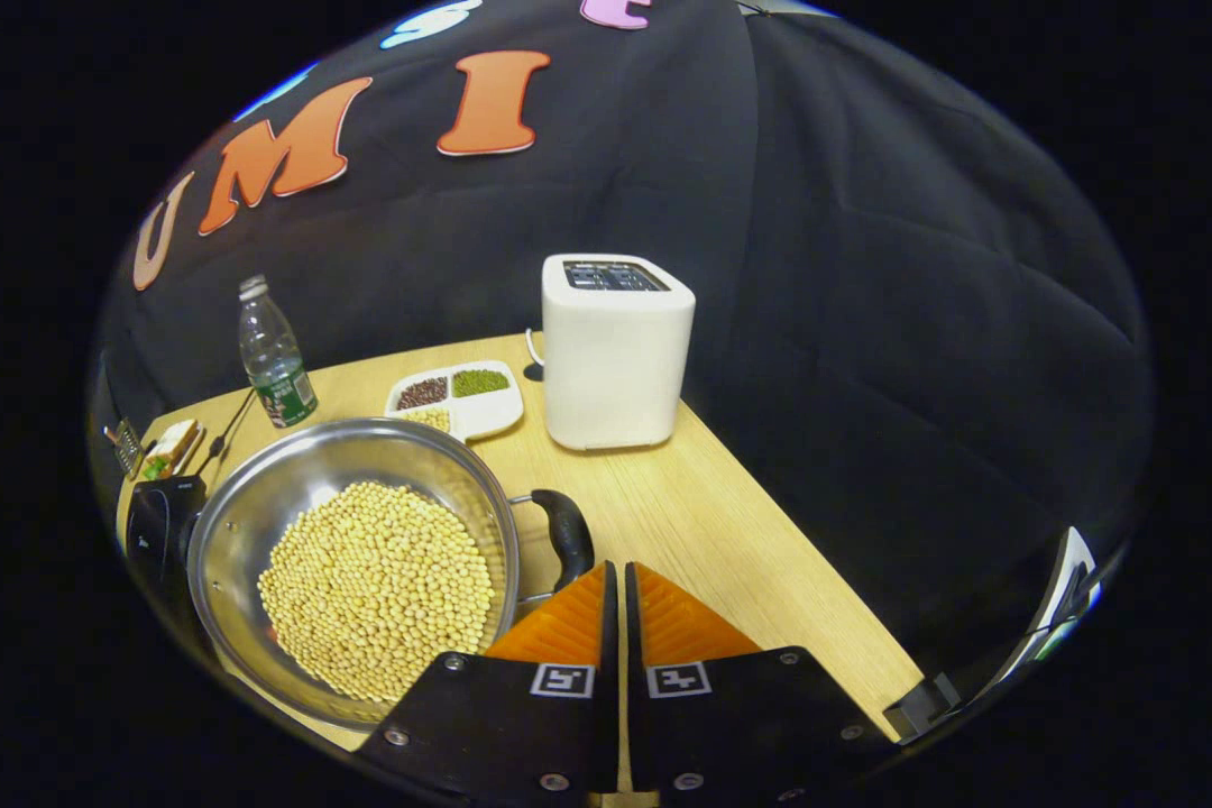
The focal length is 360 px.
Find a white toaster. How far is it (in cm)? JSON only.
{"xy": [616, 301], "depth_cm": 26.0}
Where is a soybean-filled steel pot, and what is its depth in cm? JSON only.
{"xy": [386, 450], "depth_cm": 25.2}
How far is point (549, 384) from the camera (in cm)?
31.8
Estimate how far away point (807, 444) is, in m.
0.68
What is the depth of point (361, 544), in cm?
21.2
